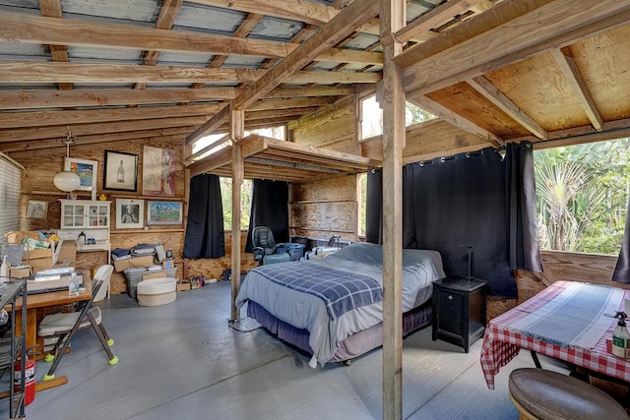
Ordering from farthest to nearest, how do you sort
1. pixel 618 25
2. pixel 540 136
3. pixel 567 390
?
pixel 540 136 > pixel 567 390 > pixel 618 25

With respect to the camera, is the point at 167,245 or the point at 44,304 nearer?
the point at 44,304

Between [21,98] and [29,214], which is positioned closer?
[21,98]

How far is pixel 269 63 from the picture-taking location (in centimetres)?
322

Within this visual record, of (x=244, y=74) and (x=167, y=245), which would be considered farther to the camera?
(x=167, y=245)

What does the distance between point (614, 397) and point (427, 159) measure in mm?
3086

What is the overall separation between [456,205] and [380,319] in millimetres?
1853

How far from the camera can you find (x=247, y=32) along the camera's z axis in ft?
8.04

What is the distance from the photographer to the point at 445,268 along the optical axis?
380cm

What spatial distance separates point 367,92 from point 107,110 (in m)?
3.88

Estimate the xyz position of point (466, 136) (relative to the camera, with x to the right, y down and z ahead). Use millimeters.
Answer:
(1978, -967, 3732)

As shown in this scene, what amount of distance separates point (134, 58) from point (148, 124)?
200cm

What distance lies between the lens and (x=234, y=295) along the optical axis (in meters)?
3.72

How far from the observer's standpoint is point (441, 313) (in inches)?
124

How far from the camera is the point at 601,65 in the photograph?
185cm

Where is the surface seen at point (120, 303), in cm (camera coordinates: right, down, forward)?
(-306, 147, 448)

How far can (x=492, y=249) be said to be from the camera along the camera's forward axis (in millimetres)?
3381

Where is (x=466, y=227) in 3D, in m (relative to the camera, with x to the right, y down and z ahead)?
(1.91, 0.22, 3.61)

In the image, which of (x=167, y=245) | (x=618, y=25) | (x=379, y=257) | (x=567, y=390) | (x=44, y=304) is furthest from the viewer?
(x=167, y=245)

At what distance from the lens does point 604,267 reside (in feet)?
9.14

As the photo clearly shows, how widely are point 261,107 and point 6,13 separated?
293 centimetres

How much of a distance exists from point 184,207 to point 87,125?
2215mm

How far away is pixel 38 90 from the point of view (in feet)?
8.89
